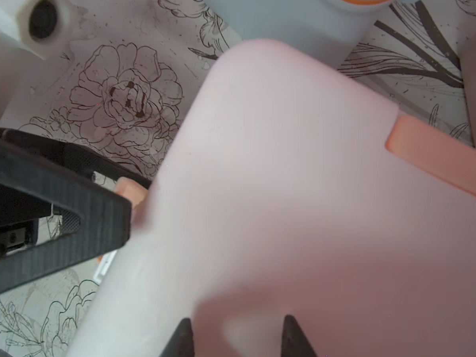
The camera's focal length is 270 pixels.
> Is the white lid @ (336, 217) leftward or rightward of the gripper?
right
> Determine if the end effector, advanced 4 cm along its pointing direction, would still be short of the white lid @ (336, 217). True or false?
false
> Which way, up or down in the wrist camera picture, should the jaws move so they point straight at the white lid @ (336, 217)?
up
